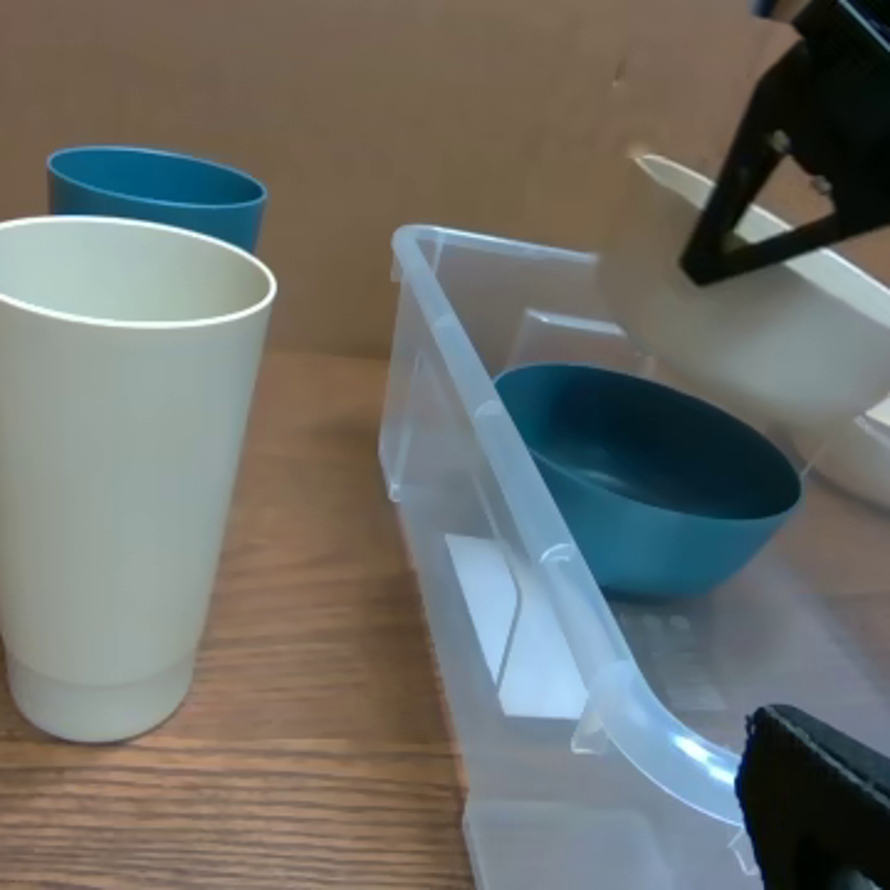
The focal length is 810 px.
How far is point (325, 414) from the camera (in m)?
0.537
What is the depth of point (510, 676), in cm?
25.0
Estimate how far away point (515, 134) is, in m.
0.558
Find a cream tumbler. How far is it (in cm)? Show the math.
Location: (112, 285)
Edge pixels: (109, 219), (168, 715)
Apparent size = √((168 − 109)² + (715 − 219)²) = 499 px
Real size ≈ 17.7 cm
Depth = focal length × real size ÷ apparent size = 810 × 17.7 ÷ 499 = 28.7 cm
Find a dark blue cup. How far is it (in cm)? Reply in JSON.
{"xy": [673, 483], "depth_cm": 45.1}
